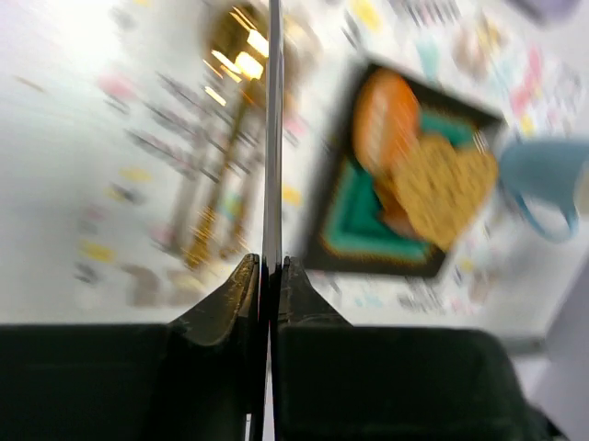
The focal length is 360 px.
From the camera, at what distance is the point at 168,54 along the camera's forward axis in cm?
26.1

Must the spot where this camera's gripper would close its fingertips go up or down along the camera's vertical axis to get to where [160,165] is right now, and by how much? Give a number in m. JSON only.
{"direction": "up", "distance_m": 0.063}

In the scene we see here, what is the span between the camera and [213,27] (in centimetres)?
26.5

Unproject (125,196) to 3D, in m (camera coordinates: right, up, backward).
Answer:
(-0.128, 0.022, -0.284)

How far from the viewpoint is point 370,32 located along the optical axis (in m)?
0.318

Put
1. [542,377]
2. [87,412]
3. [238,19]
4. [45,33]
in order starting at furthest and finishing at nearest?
1. [542,377]
2. [238,19]
3. [45,33]
4. [87,412]

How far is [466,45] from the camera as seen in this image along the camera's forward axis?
1.201ft

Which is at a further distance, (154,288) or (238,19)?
(154,288)

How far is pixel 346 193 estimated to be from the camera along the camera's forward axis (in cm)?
35.7

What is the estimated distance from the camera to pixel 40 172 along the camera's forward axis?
0.255 metres

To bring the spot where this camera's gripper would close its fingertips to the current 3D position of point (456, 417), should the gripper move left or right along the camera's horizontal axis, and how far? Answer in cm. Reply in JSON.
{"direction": "right", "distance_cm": 1.9}

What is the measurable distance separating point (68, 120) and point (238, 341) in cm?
25.1

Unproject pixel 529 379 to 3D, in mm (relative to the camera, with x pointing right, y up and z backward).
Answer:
(496, -320, -732)

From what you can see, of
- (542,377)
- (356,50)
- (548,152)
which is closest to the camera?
(356,50)

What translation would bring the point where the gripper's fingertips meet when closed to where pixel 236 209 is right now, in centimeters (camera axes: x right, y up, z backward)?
(-4.0, 3.0, -17.8)

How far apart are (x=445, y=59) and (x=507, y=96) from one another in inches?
4.43

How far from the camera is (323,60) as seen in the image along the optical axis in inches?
12.21

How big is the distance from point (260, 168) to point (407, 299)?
0.916 feet

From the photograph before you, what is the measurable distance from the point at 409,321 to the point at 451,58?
330 millimetres

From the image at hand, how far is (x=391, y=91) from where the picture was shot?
0.299m

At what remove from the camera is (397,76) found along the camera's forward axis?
12.47 inches

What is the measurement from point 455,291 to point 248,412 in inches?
19.73

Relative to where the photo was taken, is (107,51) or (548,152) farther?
(548,152)

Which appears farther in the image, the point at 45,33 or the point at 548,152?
the point at 548,152

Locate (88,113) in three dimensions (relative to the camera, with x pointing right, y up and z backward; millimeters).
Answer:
(-141, 79, -254)

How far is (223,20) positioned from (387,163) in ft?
0.580

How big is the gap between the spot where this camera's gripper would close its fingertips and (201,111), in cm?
18.2
